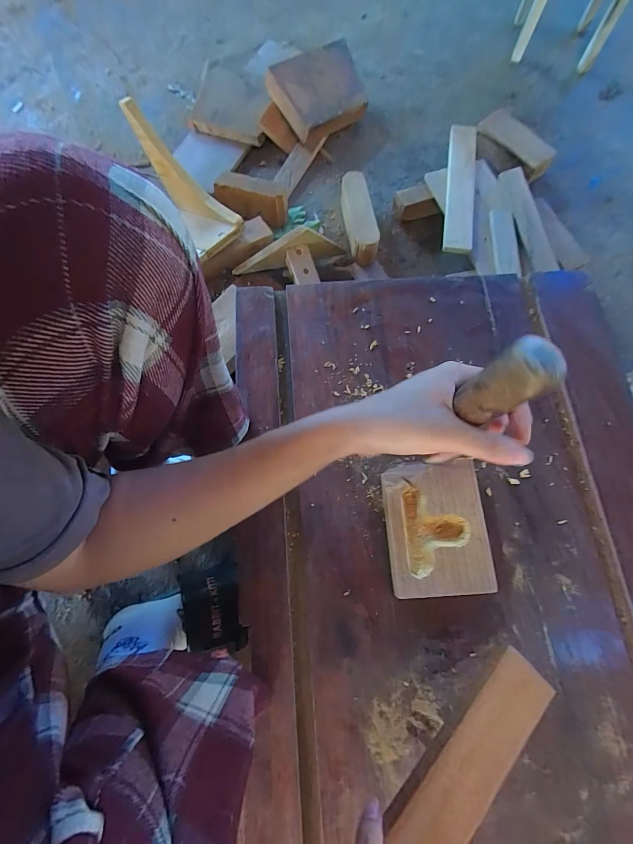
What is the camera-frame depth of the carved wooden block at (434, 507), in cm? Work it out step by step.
Edges: (429, 463), (445, 596)
Real size across the view ~ 15.1 cm
Size in the image = sqrt((445 - 429)**2 + (596 - 463)**2) = 134 px
Focal length ~ 350 px
Depth = focal length * real size / size in the image = 350 * 15.1 / 134 = 39.4 cm
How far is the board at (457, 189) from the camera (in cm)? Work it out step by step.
Edges: (462, 125), (457, 253)
Real size across the view ~ 26.7 cm
Size in the image = sqrt((462 - 457)**2 + (253 - 125)**2) = 128 px
Depth = focal length * real size / size in the image = 350 * 26.7 / 128 = 73.0 cm
